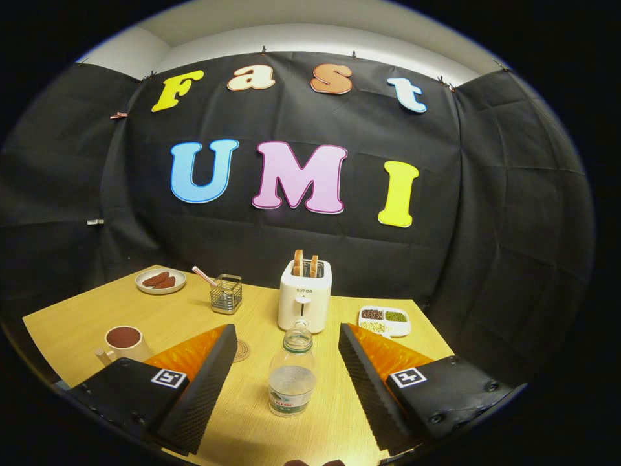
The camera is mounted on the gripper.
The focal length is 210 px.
Input: Taking depth into account, what's the distance between the white divided tray seen at (385,320) and the white toaster seen at (305,294)?
Output: 266 mm
Input: What's the camera depth reading for the spot at (134,151)?
Output: 758 mm
Input: Check: the white toaster seen at (305,294) nearer than 730 mm to camera?
Output: yes
